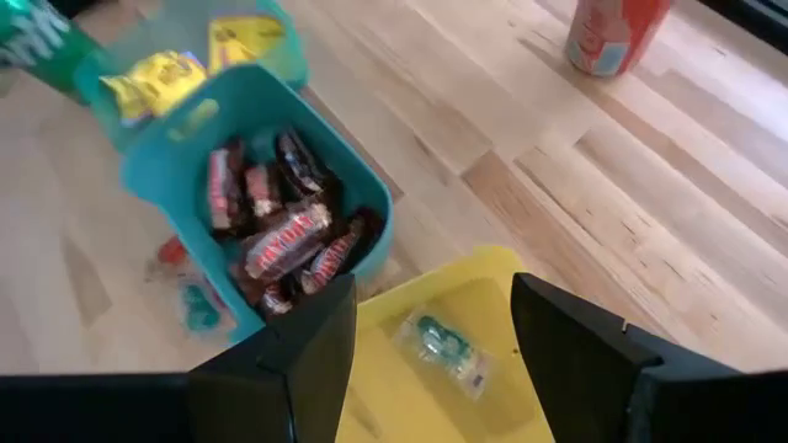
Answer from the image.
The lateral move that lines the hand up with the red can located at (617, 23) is 14.8cm to the right.
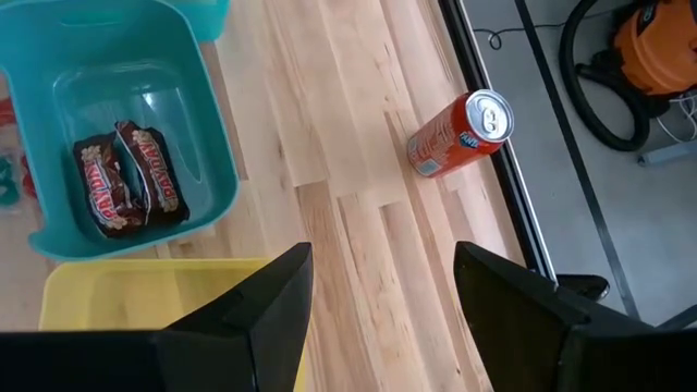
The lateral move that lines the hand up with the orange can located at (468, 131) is 9.6cm to the right.
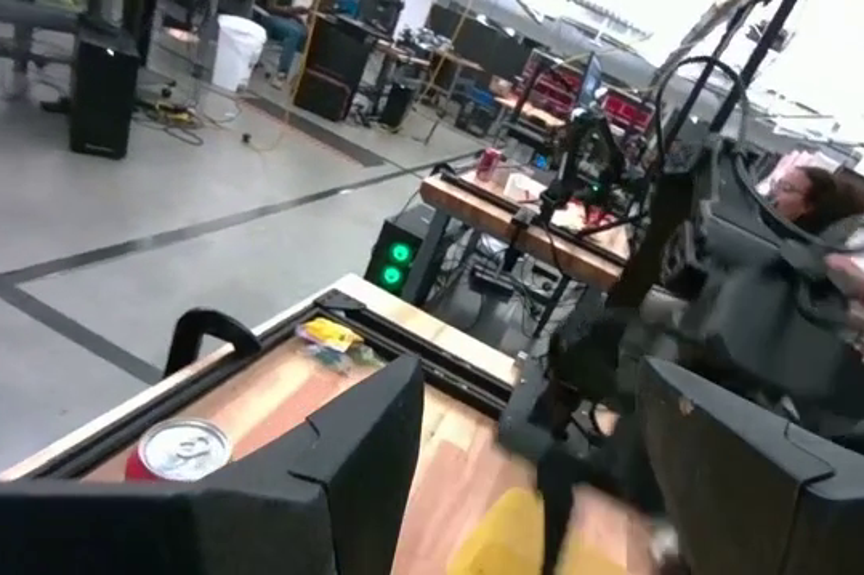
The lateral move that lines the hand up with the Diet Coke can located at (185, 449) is 21.6cm to the left.
